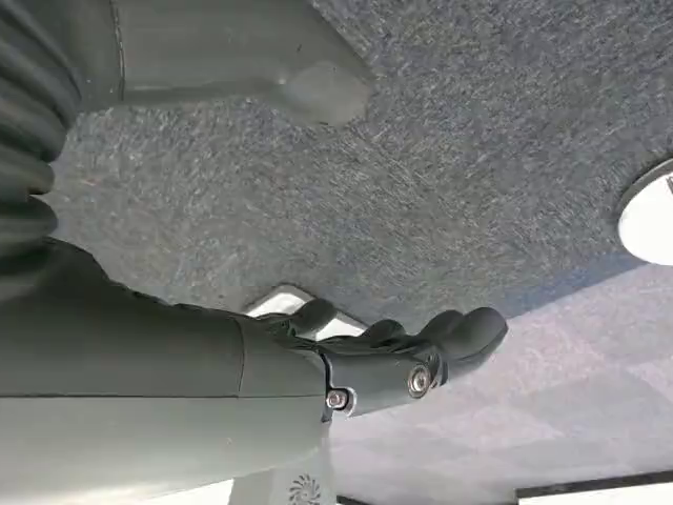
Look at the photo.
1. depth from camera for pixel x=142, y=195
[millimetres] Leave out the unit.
1042
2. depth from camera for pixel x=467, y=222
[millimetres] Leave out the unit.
993
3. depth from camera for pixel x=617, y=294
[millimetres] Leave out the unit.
1114
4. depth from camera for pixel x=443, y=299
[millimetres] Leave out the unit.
1223
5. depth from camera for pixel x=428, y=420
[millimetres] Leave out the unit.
1861
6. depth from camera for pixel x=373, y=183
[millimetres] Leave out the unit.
941
